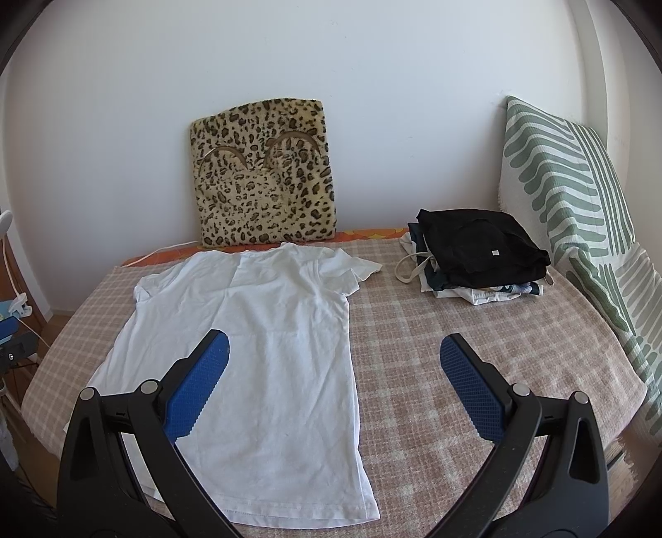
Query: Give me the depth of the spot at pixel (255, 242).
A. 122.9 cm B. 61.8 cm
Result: B
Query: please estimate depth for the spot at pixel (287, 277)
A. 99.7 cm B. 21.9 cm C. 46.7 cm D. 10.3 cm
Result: C
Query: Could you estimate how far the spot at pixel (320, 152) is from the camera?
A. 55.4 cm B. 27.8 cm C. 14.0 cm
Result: A
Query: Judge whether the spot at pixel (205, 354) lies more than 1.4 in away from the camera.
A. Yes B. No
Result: A
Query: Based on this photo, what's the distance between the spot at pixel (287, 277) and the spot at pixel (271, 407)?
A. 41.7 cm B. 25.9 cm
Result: B
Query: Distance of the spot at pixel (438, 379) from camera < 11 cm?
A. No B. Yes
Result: A
